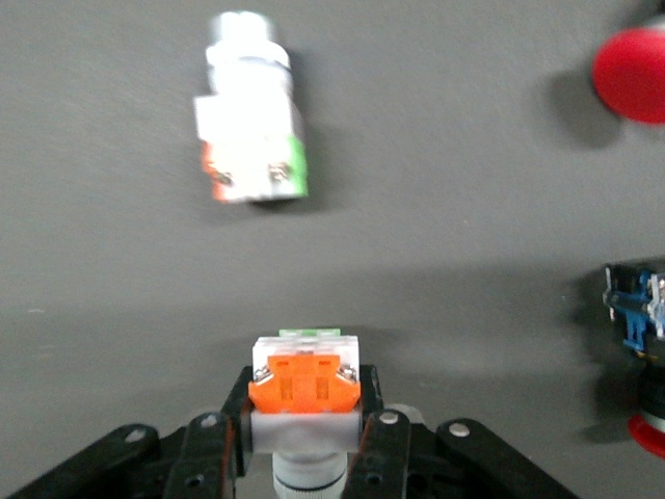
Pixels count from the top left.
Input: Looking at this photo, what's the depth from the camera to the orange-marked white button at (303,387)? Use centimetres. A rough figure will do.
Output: 13 centimetres.
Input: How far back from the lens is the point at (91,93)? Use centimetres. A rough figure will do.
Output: 17 centimetres.
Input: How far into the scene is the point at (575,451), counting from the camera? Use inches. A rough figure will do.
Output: 7 inches.
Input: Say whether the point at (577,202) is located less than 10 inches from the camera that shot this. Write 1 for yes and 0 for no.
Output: 1
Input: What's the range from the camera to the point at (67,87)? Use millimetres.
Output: 167 millimetres.
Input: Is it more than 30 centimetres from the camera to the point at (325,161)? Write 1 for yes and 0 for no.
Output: 0
